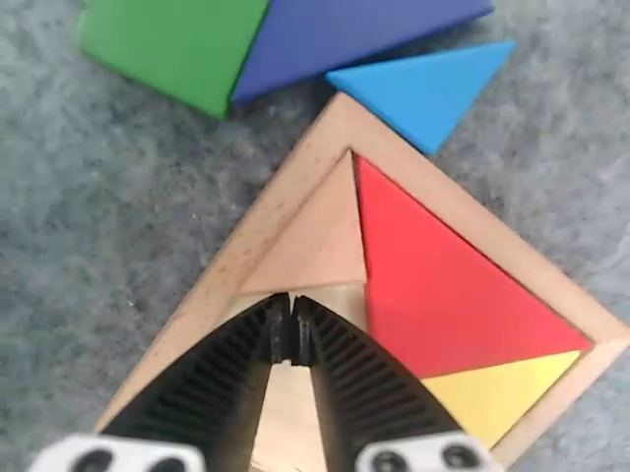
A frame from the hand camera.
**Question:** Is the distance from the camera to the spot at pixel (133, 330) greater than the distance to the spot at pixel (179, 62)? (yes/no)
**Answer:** Yes

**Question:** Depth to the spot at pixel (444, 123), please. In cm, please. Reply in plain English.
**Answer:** The picture puts the spot at pixel (444, 123) at a depth of 11.1 centimetres.

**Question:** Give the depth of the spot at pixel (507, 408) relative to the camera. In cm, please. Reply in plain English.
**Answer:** The distance between the lens and the spot at pixel (507, 408) is 14.3 centimetres.

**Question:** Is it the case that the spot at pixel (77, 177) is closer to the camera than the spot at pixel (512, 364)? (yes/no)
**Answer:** Yes

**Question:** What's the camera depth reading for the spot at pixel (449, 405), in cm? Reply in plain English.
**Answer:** From the lens, the spot at pixel (449, 405) is about 14.0 centimetres away.

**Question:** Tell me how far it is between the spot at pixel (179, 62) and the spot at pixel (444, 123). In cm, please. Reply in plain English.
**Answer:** The spot at pixel (444, 123) lies at a distance from the spot at pixel (179, 62) of about 6.4 centimetres.

